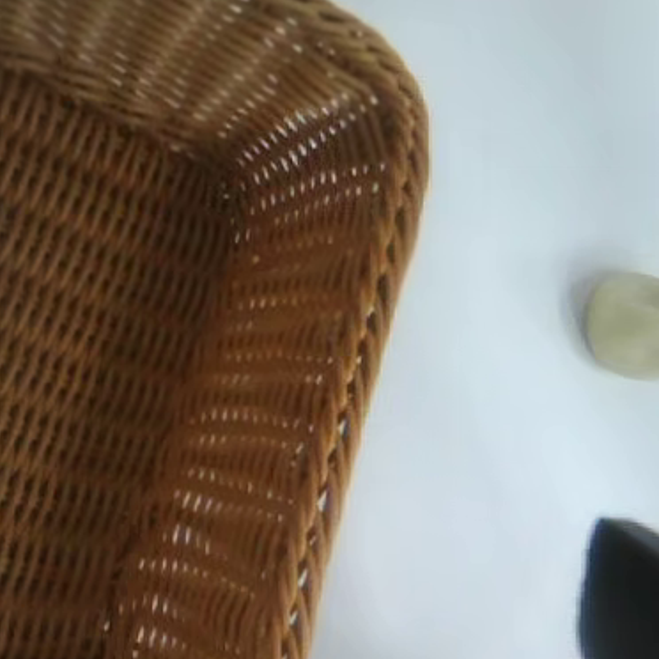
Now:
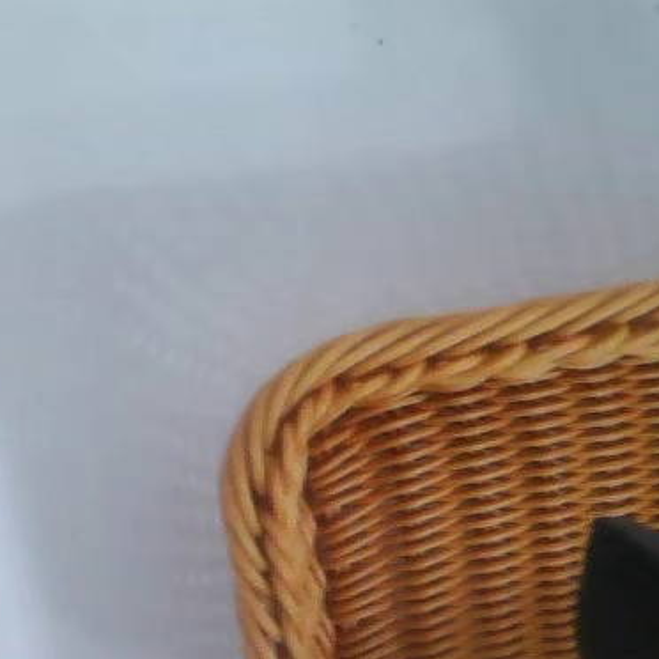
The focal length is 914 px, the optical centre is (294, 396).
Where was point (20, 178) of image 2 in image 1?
out of view
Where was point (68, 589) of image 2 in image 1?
out of view
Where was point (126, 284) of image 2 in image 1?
out of view
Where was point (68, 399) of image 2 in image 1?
out of view
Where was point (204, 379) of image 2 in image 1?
out of view
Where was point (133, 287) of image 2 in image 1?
out of view
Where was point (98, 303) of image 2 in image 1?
out of view
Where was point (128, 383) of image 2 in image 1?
out of view
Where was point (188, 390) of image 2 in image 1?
out of view
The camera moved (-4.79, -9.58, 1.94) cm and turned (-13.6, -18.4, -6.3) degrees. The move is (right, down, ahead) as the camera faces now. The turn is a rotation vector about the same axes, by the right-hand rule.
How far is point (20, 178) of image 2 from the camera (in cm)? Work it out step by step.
Same point in image 1: out of view, so can't triangulate
Depth by eye ≈ 26.7 cm
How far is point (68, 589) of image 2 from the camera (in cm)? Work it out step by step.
Same point in image 1: out of view, so can't triangulate
Depth by eye ≈ 29.4 cm
